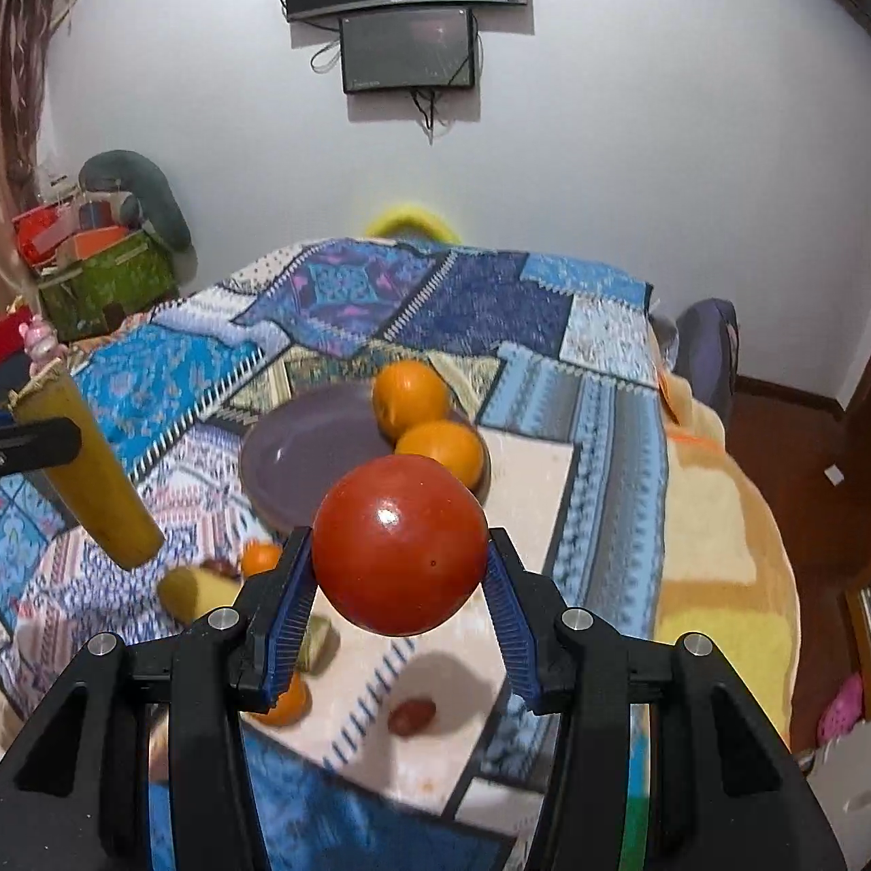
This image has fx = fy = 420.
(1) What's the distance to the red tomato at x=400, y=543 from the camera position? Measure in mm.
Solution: 95
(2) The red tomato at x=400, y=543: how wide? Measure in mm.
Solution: 46
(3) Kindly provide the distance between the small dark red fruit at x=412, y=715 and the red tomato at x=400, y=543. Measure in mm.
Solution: 146
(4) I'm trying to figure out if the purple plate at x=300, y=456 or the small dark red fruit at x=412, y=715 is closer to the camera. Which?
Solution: small dark red fruit
